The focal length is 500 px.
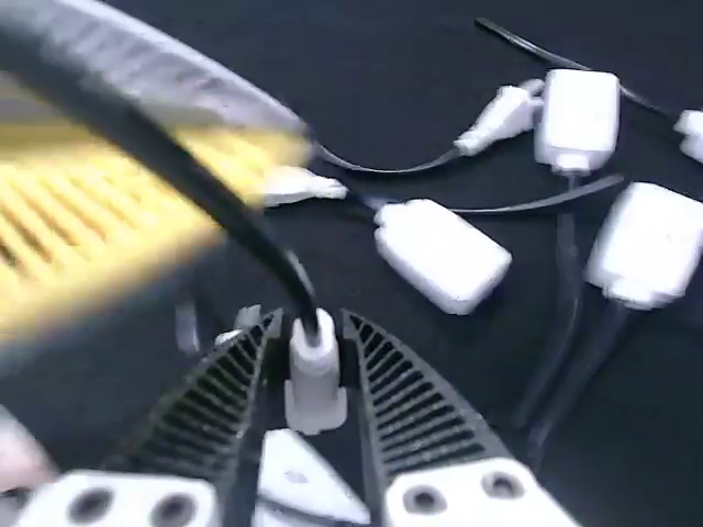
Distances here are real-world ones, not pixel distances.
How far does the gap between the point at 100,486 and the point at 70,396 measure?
16.9cm

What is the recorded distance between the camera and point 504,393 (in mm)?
202

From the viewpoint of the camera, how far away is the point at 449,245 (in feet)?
0.70

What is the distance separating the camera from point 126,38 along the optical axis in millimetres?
79

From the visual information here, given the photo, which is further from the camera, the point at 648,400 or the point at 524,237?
the point at 524,237

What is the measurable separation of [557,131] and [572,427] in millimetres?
138

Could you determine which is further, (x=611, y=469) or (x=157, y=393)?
(x=157, y=393)

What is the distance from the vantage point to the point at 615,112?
0.787 feet

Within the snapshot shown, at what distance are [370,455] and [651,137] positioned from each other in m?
0.25

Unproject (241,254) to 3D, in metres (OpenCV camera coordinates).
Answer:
(-0.050, -0.001, 0.243)

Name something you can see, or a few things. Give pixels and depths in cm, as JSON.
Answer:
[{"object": "small white two-prong plug", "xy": [313, 384], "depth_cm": 11.9}]

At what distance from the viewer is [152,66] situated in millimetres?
80

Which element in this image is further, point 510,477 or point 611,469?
point 611,469

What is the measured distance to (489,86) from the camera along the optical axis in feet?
0.92

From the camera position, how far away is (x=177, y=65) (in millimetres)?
82

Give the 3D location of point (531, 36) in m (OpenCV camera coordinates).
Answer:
(0.110, -0.129, 0.296)

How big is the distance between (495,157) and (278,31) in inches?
6.41

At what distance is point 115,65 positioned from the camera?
7.8 cm
